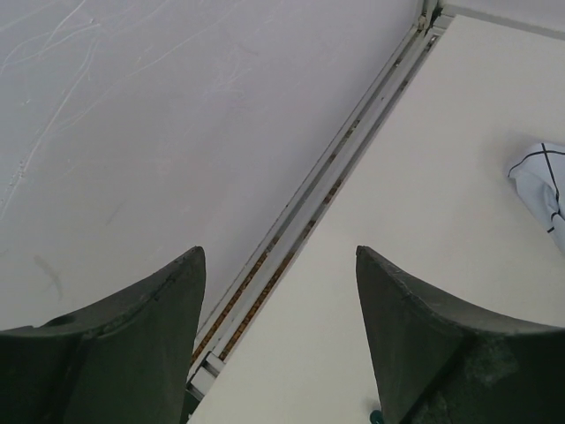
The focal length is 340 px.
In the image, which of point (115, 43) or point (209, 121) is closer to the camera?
point (115, 43)

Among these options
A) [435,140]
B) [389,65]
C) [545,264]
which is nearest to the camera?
[545,264]

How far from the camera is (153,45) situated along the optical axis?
20.9 cm

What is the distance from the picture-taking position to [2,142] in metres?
0.17

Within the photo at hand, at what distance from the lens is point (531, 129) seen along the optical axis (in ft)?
1.43

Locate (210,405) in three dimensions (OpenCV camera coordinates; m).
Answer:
(-0.081, 0.209, 0.370)

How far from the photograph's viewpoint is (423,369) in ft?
0.26

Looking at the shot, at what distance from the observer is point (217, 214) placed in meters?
0.36

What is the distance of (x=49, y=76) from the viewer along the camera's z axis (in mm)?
171

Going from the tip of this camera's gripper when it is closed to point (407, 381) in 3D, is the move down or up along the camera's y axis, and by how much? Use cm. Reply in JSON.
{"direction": "down", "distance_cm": 2.6}

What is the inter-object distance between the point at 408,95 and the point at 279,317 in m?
0.35

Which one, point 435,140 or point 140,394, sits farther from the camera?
point 435,140

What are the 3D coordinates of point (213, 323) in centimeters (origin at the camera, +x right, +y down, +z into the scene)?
(-9.4, 14.6, 45.0)

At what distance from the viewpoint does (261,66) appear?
1.004 feet

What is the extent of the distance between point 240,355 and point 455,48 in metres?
0.53

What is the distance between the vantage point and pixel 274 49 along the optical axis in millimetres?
311

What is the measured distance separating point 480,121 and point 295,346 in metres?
0.38

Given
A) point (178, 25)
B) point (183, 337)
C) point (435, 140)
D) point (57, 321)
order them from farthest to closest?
point (435, 140), point (178, 25), point (183, 337), point (57, 321)

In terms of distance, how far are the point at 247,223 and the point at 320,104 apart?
0.18m

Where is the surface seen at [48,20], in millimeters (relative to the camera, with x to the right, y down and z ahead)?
(-111, -90, 159)

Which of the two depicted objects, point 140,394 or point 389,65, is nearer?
point 140,394

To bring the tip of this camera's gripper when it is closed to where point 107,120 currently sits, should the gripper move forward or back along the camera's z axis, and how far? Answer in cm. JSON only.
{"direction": "forward", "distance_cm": 5.8}

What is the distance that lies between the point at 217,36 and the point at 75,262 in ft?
0.62

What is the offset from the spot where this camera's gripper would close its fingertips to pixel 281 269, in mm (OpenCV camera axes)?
(-3, 54, 288)

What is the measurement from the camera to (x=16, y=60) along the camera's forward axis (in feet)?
0.51

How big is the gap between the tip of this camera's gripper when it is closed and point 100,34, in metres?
0.15

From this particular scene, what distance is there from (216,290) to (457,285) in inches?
11.26
